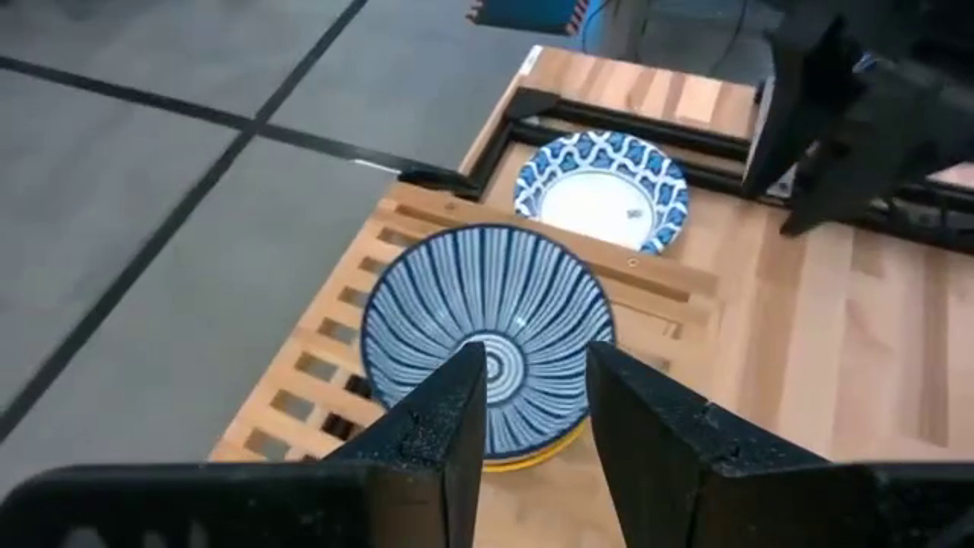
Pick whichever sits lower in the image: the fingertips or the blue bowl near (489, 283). The fingertips are lower in the image.
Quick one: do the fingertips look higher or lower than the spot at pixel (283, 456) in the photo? The fingertips are higher in the photo.
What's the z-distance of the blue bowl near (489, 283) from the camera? About 26.9 cm from the camera.
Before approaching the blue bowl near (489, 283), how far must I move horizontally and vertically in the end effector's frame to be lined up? To line the gripper up with the blue bowl near (489, 283) in its own frame, it should move 1.2 cm left and 3.9 cm down.
